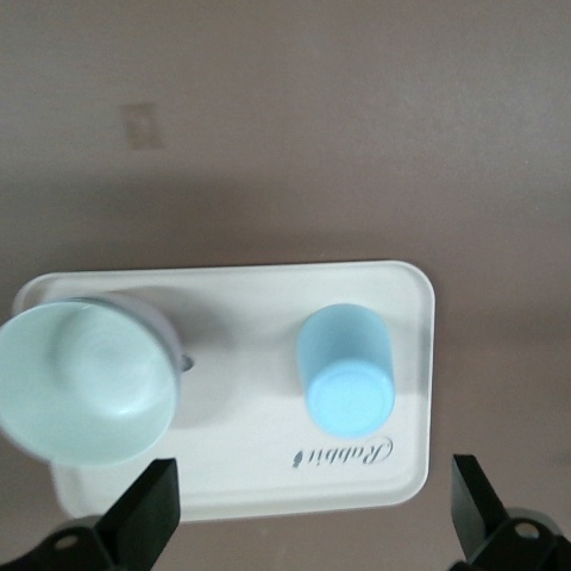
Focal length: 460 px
Q1. Quick one: in the hand's frame, is the blue cup at (344, 339) up or down from the tool line, and how far?
A1. up 0.7 inches

Q2. gripper pushed 10 inches where it points... still short of the blue cup at (344, 339)? True or false?
A2. false

Q3. For alignment with the blue cup at (344, 339), what lateral step should the arm take?
A3. right 0.3 inches

